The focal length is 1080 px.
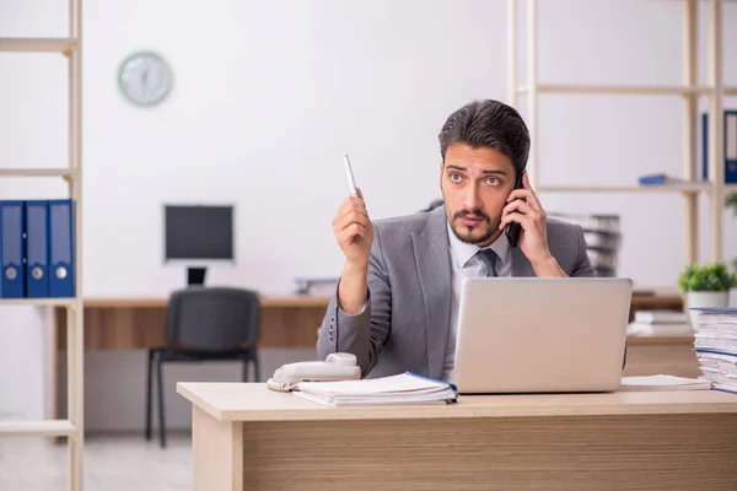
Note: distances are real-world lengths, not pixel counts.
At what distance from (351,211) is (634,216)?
5.40 meters

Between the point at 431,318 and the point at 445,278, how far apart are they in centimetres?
10

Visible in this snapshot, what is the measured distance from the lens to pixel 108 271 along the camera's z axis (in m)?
6.47

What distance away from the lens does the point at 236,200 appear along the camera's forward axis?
6648 mm

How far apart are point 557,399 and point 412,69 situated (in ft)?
17.2

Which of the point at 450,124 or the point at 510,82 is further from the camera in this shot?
the point at 510,82

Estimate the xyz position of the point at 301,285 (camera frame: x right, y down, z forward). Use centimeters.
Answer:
(-38, 23, 614)

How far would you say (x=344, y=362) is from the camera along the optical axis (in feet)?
6.49

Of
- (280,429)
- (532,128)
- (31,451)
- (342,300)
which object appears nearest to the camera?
(280,429)

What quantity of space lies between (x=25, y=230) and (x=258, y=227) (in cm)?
319

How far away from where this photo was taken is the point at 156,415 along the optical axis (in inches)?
256

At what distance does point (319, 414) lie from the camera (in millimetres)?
1702

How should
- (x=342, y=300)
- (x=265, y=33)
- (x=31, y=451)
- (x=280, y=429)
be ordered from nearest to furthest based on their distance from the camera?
(x=280, y=429)
(x=342, y=300)
(x=31, y=451)
(x=265, y=33)

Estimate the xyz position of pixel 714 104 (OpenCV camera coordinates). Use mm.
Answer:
(1465, -596, 4594)

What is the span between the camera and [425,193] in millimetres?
6879

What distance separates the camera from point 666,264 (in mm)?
7137

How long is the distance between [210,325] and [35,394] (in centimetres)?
128

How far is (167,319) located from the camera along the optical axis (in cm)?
568

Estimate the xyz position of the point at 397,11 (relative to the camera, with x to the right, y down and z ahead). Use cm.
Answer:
(18, -149, 689)

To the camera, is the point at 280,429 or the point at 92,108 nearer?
the point at 280,429

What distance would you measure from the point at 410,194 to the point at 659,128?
1744mm

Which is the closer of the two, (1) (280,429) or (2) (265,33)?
(1) (280,429)

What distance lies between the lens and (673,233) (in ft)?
23.5
